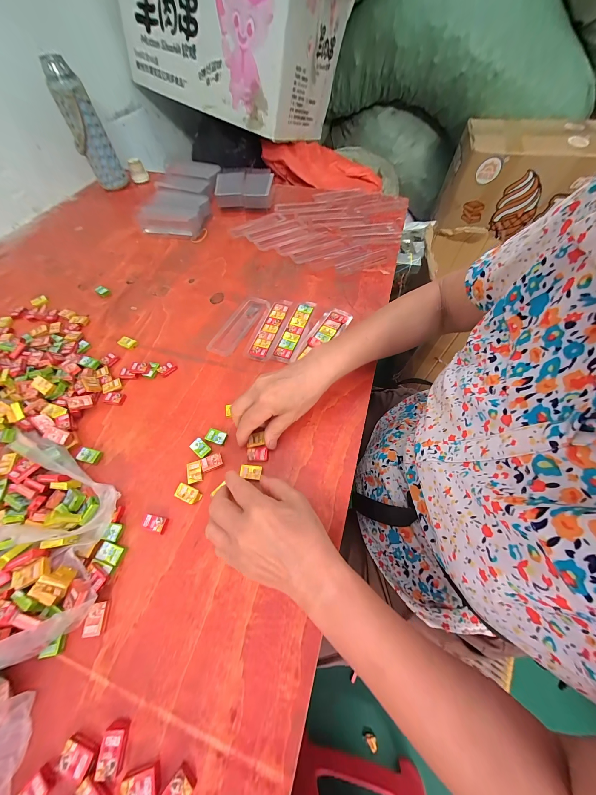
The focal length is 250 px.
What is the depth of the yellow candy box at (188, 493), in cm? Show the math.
Edge pixels: (176, 488), (200, 499)
Physical size: about 3.1 cm
Size in the image = sqrt((200 - 176)^2 + (499 - 488)^2) = 26 px
Distance from the camera = focal length * physical size / size in the image = 250 * 3.1 / 26 = 29.8 cm
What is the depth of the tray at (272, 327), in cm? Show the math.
Edge pixels: (284, 301), (255, 359)
Physical size: about 10.9 cm
Size in the image = sqrt((284 - 255)^2 + (359 - 301)^2) = 65 px
Distance from the camera = focal length * physical size / size in the image = 250 * 10.9 / 65 = 41.9 cm
